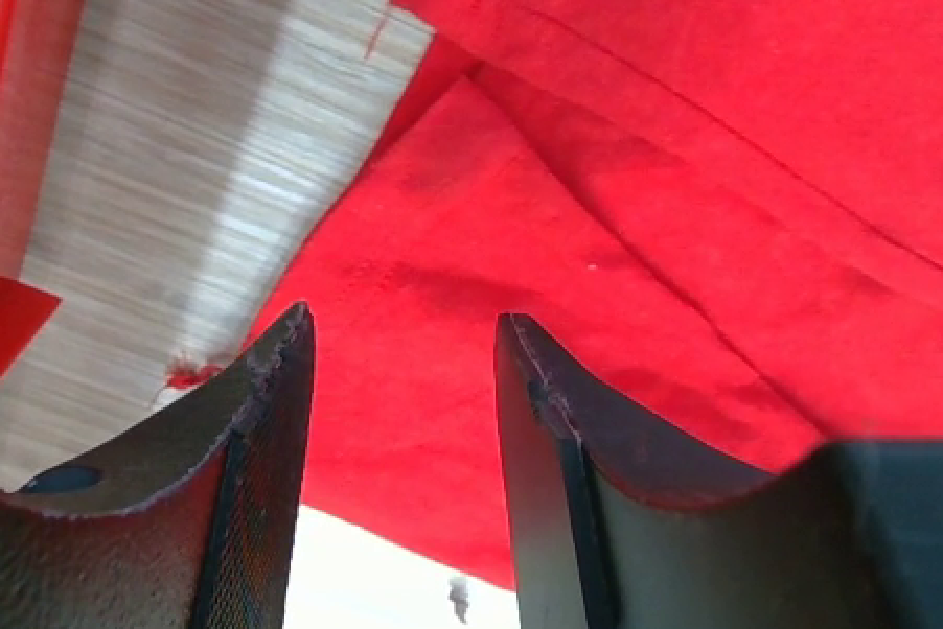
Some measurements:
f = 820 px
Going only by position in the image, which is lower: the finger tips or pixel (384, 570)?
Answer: pixel (384, 570)
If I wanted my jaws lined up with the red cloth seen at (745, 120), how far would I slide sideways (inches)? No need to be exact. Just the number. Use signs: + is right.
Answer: +3
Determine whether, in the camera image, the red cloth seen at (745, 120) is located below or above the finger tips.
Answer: above
